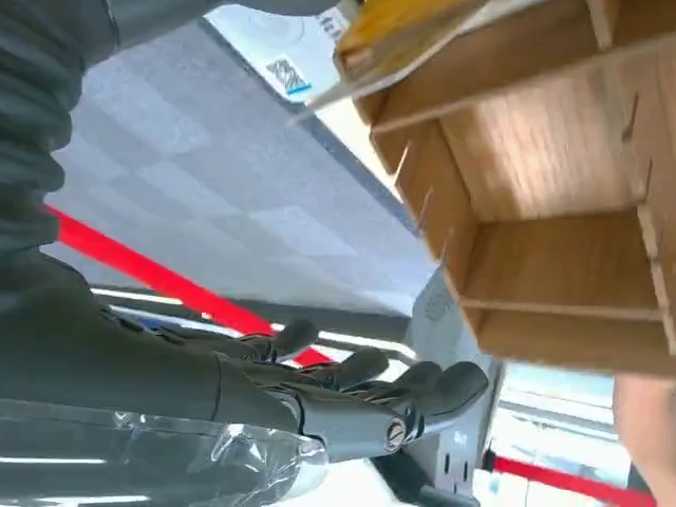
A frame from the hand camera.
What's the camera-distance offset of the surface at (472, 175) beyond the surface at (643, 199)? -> about 95 mm
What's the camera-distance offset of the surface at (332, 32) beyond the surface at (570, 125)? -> about 36 mm
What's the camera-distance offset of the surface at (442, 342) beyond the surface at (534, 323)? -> about 1066 mm
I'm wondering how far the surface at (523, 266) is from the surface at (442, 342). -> about 1121 mm
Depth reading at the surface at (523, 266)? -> about 227 mm
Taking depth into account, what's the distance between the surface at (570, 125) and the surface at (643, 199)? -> about 60 mm
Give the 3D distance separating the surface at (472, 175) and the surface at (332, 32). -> about 105 mm
